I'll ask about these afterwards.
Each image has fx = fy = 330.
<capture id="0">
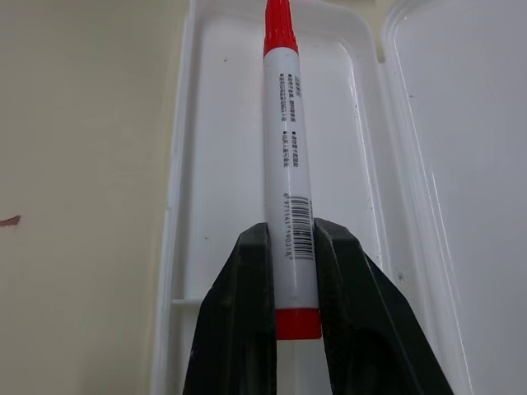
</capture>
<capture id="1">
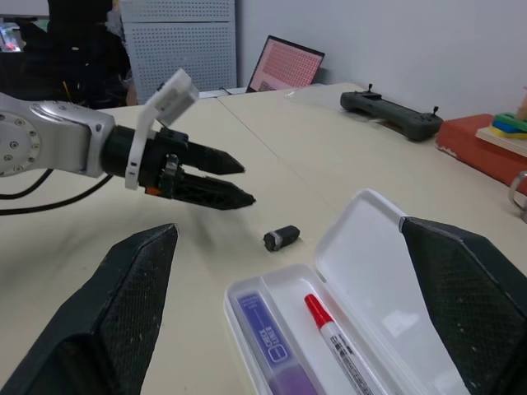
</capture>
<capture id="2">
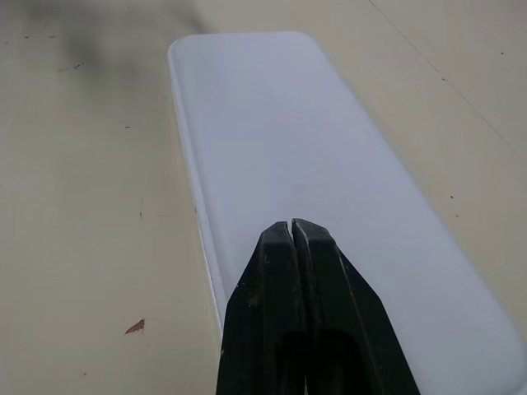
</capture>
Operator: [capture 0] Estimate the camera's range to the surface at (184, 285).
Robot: In camera coordinates, the surface at (184, 285) has a depth of 0.106 m.
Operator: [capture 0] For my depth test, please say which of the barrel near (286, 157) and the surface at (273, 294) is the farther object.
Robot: Ranking the barrel near (286, 157) and the surface at (273, 294) by depth, the farther comes out as the barrel near (286, 157).
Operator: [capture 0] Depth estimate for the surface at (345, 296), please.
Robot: In camera coordinates, the surface at (345, 296) has a depth of 0.064 m.
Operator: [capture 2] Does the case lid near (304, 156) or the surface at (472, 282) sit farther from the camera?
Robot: When the case lid near (304, 156) and the surface at (472, 282) are compared by camera distance, the farther is the case lid near (304, 156).
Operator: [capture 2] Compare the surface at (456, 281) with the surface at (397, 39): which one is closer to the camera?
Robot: Looking at the surface at (456, 281) and the surface at (397, 39), what sits nearer the lens is the surface at (456, 281).
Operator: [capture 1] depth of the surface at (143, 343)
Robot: The camera sees the surface at (143, 343) at a depth of 0.073 m.
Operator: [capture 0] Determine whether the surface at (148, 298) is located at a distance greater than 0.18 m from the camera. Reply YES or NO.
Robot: NO
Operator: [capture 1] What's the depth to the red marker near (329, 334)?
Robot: Seen from the camera, the red marker near (329, 334) lies at a depth of 0.252 m.
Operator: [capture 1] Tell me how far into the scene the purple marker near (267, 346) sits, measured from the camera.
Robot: By my estimate, the purple marker near (267, 346) is 0.249 m from the camera.
